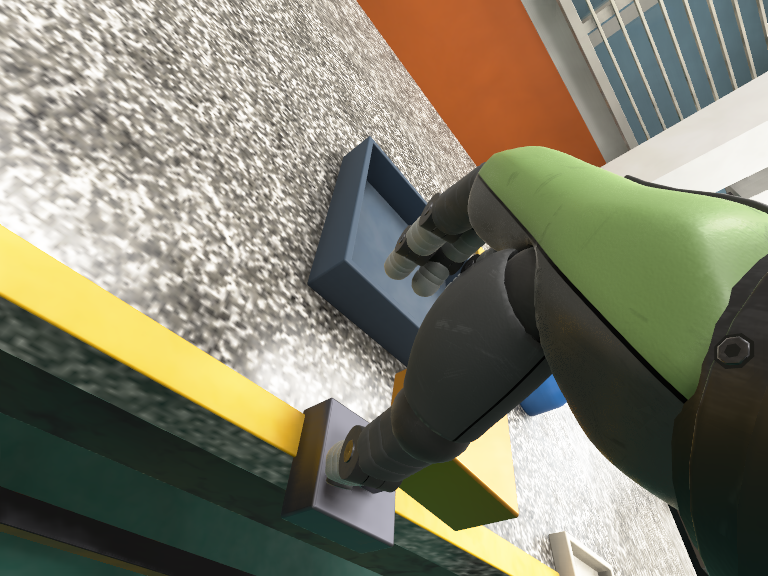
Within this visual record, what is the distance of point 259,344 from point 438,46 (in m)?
2.788

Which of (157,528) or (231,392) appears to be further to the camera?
(157,528)

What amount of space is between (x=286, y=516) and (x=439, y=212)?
19.0cm

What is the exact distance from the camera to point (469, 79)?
272.4 cm

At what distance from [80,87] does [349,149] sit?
1.094ft

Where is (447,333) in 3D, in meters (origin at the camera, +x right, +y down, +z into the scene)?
(0.014, 0.010, 0.094)

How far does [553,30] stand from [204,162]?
9.286 ft

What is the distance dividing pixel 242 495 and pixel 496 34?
2.853 meters

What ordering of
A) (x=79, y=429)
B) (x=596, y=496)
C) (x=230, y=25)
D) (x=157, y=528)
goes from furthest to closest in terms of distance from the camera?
(x=157, y=528)
(x=596, y=496)
(x=230, y=25)
(x=79, y=429)

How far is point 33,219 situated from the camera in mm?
213

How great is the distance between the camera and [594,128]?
9.454ft

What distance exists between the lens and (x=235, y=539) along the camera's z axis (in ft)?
3.562

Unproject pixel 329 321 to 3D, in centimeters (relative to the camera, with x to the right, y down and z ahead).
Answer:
(-4.6, 2.8, 36.4)

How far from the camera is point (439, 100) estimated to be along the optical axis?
2.819 m

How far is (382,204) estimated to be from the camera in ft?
1.818

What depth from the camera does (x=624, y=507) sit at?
32.70 inches

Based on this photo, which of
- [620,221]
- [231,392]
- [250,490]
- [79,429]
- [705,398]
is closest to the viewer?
[705,398]

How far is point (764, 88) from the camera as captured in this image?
2151 millimetres

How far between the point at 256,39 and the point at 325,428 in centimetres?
45.2

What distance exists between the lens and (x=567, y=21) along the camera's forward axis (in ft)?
7.884

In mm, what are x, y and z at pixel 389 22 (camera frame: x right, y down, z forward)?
(32, -1556, 2541)

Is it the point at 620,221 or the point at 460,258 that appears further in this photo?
the point at 460,258
